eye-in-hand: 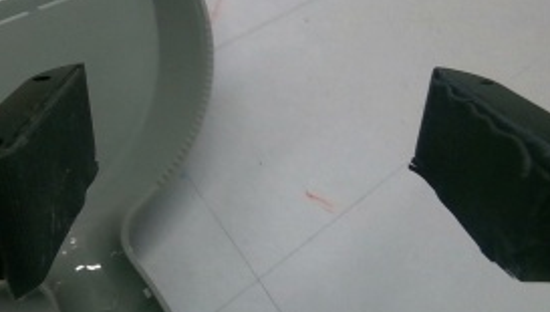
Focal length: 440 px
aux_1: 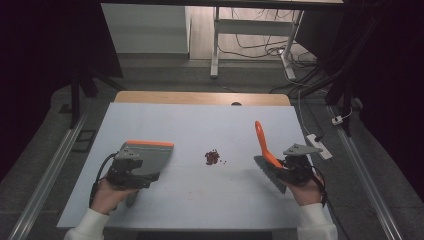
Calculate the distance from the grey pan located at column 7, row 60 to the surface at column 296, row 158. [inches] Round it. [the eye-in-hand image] That's roughly 5 inches.
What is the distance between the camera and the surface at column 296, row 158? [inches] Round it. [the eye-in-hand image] It's roughly 7 inches from the lens.
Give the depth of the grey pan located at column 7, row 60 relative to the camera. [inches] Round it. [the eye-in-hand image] Somewhere near 7 inches.
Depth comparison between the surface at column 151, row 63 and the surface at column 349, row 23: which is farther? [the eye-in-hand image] The surface at column 349, row 23, by depth.
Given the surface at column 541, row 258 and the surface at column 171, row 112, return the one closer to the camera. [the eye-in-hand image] Closer: the surface at column 541, row 258
